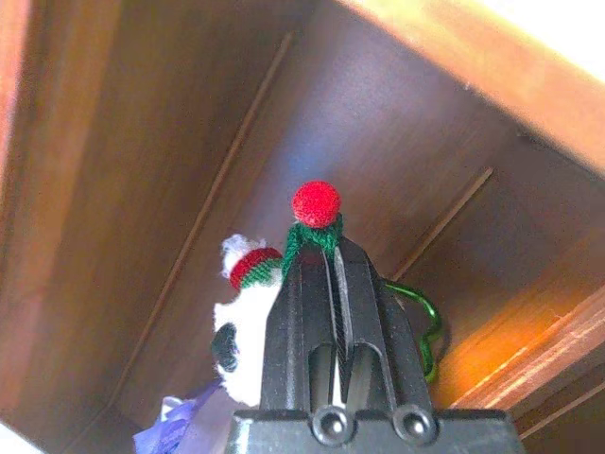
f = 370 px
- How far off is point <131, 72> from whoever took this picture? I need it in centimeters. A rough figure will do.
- Maybe 14 centimeters.
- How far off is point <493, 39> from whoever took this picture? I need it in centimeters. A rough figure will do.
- Maybe 8 centimeters.
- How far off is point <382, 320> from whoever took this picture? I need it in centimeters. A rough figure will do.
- Maybe 7 centimeters.
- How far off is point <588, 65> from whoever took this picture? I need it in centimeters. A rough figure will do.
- Maybe 8 centimeters.
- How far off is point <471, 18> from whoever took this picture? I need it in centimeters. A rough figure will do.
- Maybe 8 centimeters.
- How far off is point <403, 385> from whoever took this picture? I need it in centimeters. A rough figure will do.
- Maybe 7 centimeters.
